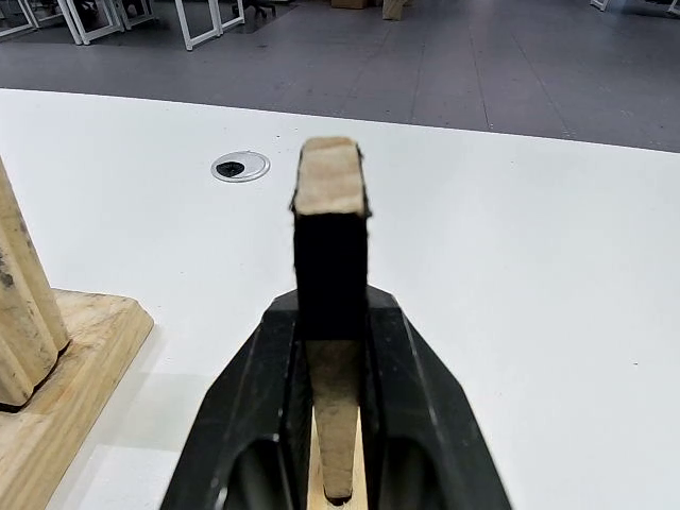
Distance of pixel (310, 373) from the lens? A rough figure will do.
~0.07 metres
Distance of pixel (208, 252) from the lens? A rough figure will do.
~0.24 metres
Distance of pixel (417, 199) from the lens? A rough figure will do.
~0.29 metres
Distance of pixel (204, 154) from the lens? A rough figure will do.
~0.33 metres
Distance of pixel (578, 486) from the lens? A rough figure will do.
~0.15 metres
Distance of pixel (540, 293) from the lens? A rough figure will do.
~0.22 metres
